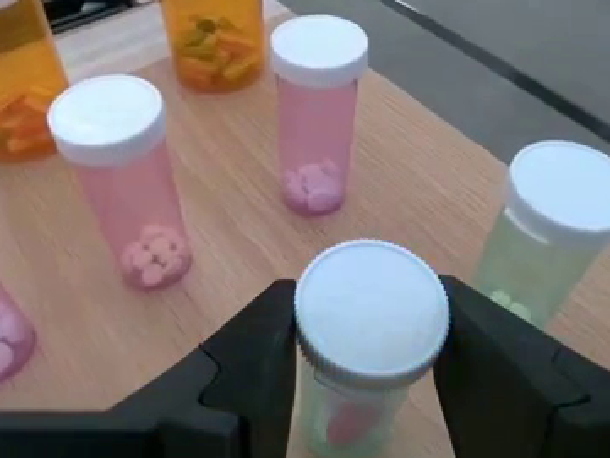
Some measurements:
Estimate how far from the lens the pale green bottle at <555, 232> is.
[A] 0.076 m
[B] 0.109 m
B
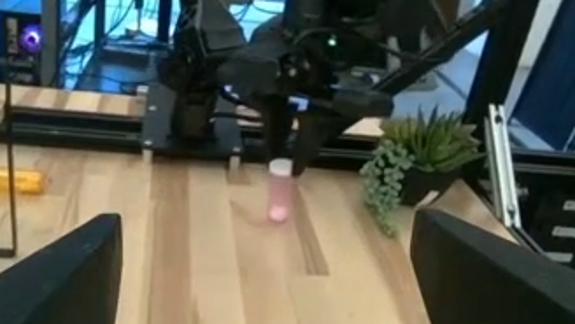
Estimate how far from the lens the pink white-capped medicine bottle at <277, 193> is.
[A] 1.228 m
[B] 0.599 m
B
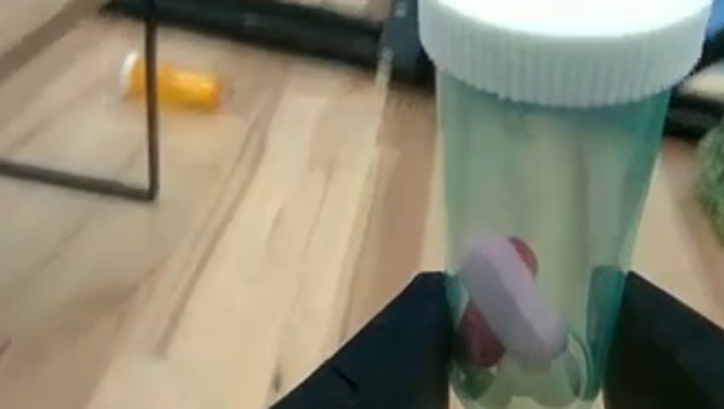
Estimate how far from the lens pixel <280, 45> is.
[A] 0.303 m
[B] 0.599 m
B
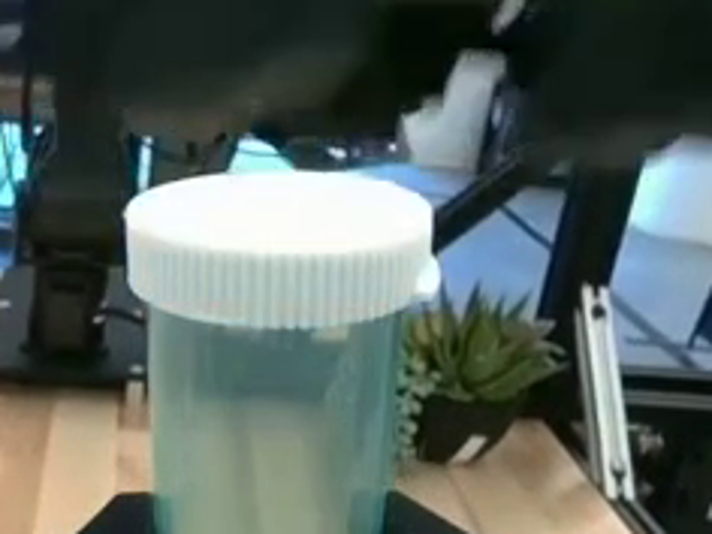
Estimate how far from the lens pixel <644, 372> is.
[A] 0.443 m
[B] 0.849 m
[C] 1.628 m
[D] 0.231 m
B
